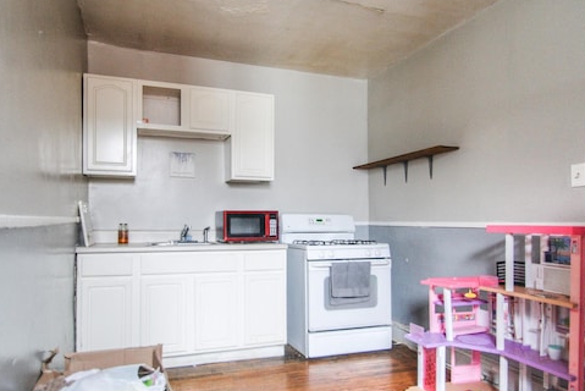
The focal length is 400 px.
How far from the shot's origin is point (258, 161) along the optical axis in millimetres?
3561

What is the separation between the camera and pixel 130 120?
315 cm

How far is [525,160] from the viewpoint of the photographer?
8.13 ft

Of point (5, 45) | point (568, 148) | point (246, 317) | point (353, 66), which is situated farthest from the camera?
point (353, 66)

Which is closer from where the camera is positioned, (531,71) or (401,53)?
(531,71)

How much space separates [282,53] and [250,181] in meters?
1.21

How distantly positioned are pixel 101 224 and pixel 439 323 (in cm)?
272

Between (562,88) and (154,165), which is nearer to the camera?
(562,88)

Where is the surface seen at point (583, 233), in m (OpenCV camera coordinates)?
(1.38, 0.18, 1.89)

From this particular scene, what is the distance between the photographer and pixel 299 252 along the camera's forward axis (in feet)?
10.9

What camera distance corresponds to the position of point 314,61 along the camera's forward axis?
3.82 metres

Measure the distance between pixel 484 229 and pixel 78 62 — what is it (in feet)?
10.3

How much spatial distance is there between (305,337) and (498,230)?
5.47 feet

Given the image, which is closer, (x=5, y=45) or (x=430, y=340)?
(x=5, y=45)

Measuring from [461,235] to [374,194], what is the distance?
129cm

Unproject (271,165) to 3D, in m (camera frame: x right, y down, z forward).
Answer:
(-0.19, -0.27, 3.60)

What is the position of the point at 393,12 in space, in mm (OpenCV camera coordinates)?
(740, -1336, 2896)

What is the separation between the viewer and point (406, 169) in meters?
3.63

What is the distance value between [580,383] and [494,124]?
1.61m

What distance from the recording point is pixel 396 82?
12.6 feet

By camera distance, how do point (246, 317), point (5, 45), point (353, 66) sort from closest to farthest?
point (5, 45) → point (246, 317) → point (353, 66)

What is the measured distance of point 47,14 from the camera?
70.5 inches

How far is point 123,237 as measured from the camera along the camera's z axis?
3.31 meters
